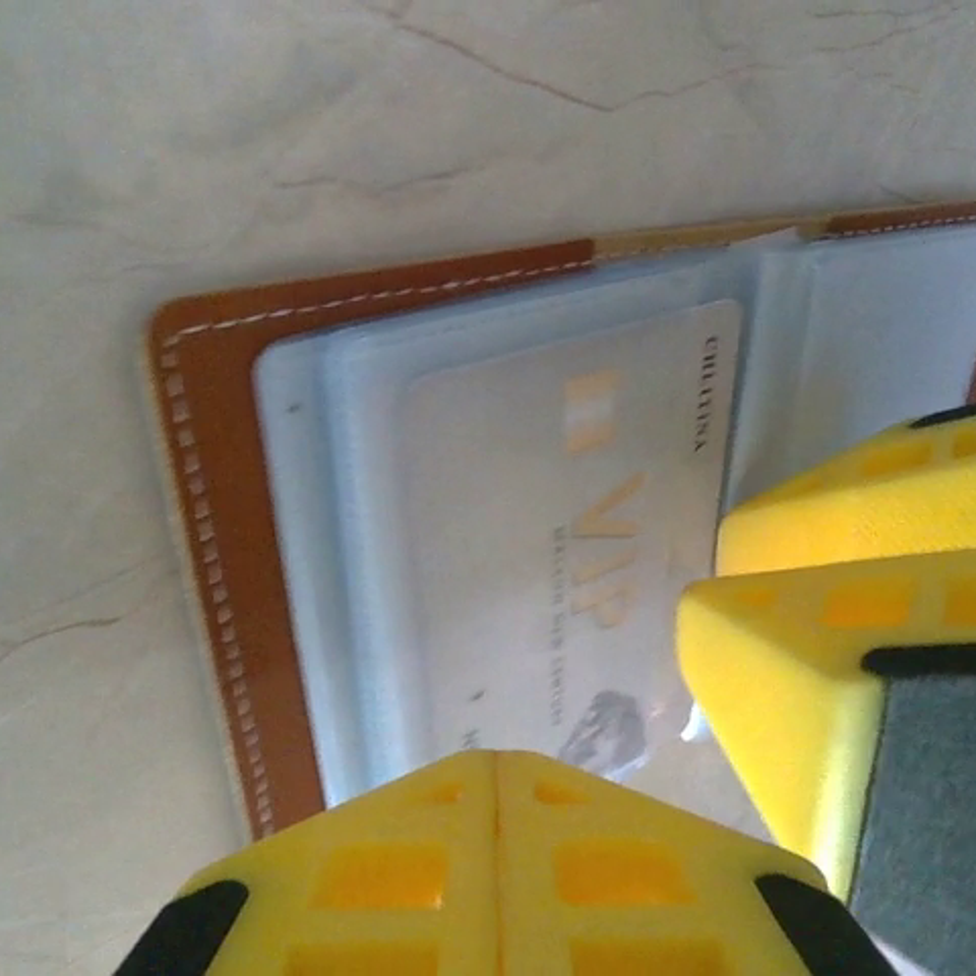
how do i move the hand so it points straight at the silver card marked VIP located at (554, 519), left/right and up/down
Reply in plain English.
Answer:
Shift 0.009 m to the right and 0.017 m up.
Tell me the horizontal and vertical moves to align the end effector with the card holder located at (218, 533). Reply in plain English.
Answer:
Go 0.034 m to the left and 0.025 m up.
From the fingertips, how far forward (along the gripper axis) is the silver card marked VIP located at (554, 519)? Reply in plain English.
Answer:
0.035 m more.
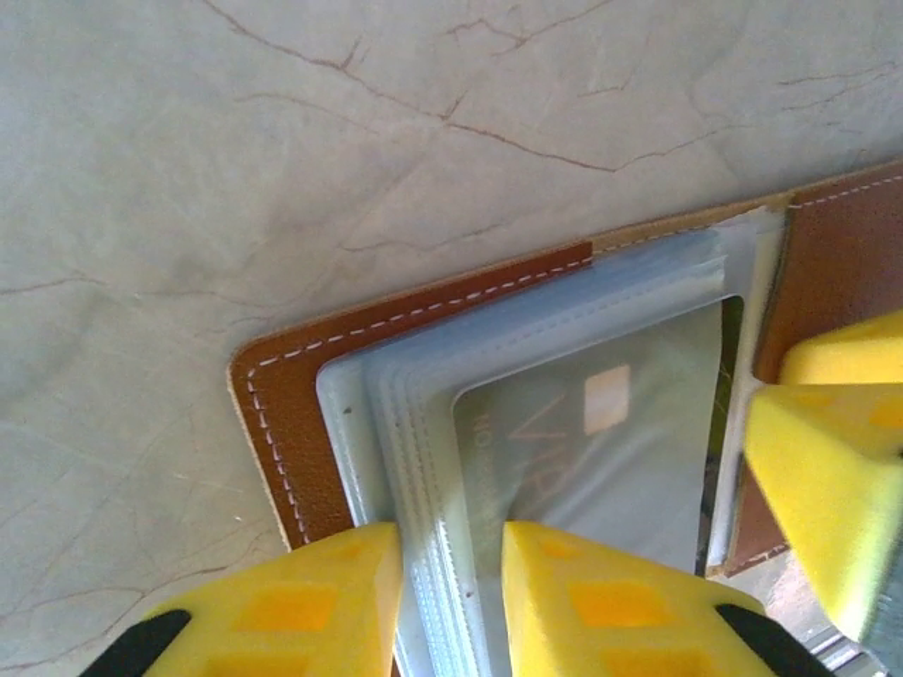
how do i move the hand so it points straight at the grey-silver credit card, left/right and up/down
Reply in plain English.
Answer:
Shift 0.026 m to the right and 0.020 m up.
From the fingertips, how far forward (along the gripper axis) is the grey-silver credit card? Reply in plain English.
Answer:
0.008 m more.
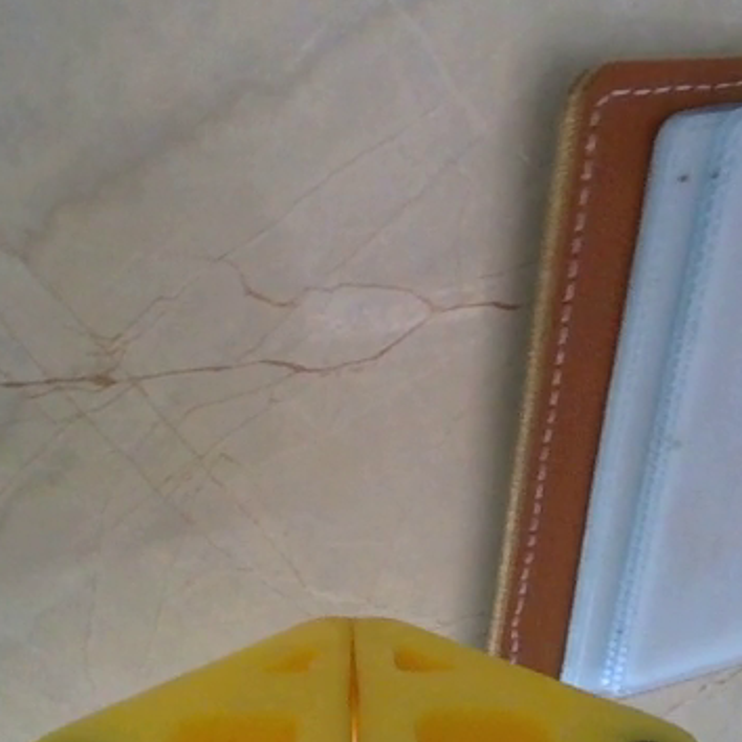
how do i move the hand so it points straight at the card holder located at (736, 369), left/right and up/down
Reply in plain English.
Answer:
Shift 0.051 m to the right and 0.022 m up.
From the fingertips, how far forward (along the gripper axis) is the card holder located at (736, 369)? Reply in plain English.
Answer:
0.029 m more.
